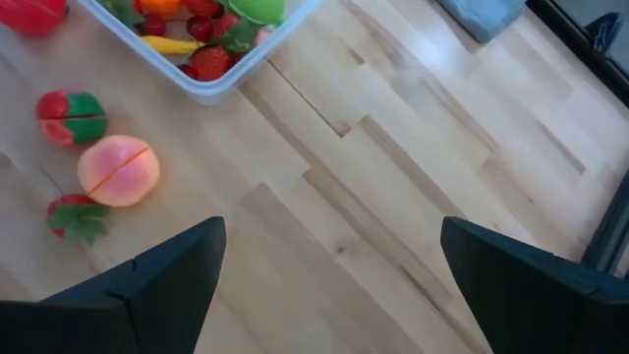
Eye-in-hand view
Prompt: Which half of the picture (right or left) would you mask so that the peach ball disappears?
Response: Left

Prompt: Suppose the strawberry located at (78, 216) is slid to the left in the camera's view while the gripper stays still. Relative to the gripper, is the strawberry located at (78, 216) moving toward it or away from it?
Response: Away from it

Prompt: Gripper yanks the peach ball sideways, camera view: which way does it go, right or left?
Response: Right

